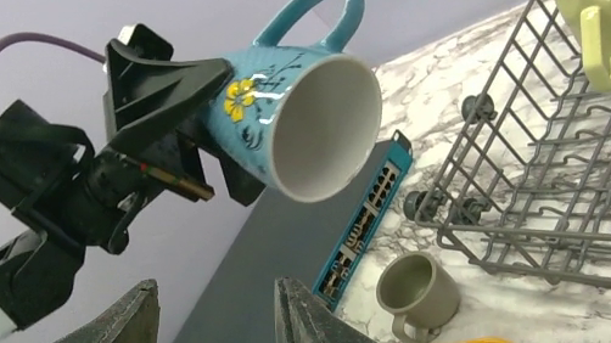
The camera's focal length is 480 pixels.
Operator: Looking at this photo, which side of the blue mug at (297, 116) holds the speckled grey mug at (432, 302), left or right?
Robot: Right.
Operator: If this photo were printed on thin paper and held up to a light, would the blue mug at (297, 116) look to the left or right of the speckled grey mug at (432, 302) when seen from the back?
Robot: Right.
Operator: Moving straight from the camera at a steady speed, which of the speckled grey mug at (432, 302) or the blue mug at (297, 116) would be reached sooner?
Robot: The blue mug.
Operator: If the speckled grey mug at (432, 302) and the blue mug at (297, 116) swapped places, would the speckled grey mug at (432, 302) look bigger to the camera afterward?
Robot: Yes.
